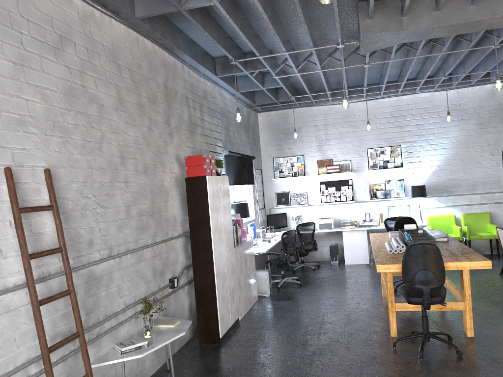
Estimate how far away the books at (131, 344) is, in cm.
383.3
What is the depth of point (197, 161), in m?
5.32
